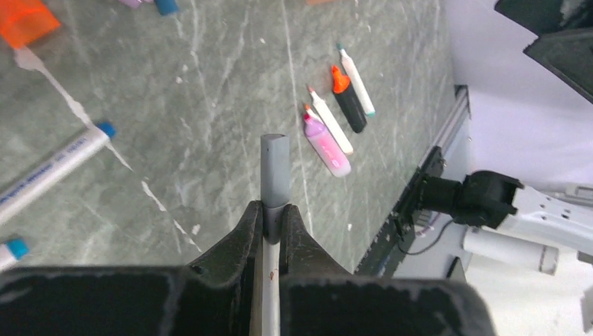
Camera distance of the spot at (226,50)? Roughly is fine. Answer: 11 in
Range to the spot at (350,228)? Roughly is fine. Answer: 18 in
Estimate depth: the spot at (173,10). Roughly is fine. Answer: 9 in
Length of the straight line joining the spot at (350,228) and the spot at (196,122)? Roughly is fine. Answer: 11 in
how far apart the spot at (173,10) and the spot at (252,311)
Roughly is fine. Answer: 9 in
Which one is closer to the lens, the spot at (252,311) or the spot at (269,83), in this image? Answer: The spot at (252,311)
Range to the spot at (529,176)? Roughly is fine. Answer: 31 in
